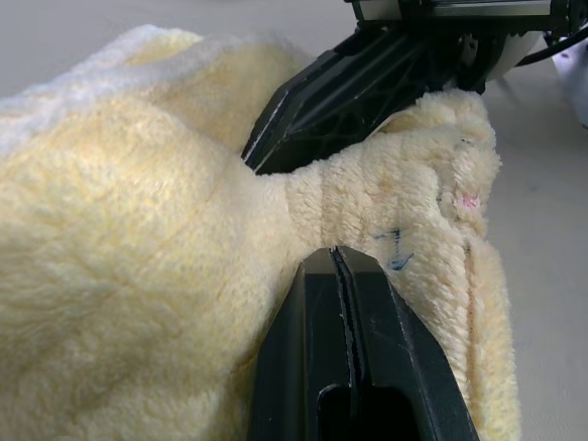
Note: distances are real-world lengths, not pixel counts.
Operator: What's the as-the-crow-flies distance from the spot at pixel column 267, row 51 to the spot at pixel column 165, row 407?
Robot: 106 mm
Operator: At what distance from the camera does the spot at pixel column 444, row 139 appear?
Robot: 110 mm
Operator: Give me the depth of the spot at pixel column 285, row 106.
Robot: 117 mm
